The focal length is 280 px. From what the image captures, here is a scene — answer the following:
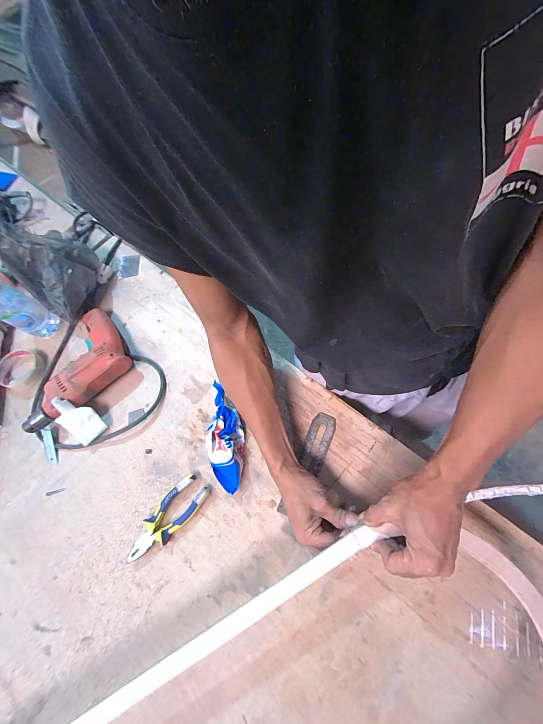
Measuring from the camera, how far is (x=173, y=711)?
378 mm

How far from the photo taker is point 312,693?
37.6 cm

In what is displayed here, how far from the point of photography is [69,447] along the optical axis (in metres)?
0.533

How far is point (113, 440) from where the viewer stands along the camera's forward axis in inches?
20.53

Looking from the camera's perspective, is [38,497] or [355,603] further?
[38,497]

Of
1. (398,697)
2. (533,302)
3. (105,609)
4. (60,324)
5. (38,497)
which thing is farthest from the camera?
(60,324)

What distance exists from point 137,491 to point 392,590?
0.437 metres

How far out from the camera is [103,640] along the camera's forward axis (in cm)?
41.3

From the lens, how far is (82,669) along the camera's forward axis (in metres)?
0.402

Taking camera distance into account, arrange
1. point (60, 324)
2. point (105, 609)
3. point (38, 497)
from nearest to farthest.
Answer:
point (105, 609) < point (38, 497) < point (60, 324)

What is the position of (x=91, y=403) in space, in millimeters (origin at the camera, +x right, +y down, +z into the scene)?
(-335, 78, 515)

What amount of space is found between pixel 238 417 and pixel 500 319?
0.389 metres

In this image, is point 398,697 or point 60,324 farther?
point 60,324

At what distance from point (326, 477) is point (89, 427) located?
43.1cm

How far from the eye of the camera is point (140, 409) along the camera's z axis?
537 millimetres

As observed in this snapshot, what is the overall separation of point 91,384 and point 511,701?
30.49 inches

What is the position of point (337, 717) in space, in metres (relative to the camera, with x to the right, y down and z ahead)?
(0.087, 0.469, 0.364)

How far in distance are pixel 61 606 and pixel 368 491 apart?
516mm

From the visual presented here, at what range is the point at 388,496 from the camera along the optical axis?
0.335m

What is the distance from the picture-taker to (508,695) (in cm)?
36.0

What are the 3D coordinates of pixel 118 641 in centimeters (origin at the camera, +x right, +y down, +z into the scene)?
(-22.8, 41.7, 41.2)

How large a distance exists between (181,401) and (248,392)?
0.183 meters

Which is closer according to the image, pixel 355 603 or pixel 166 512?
pixel 355 603
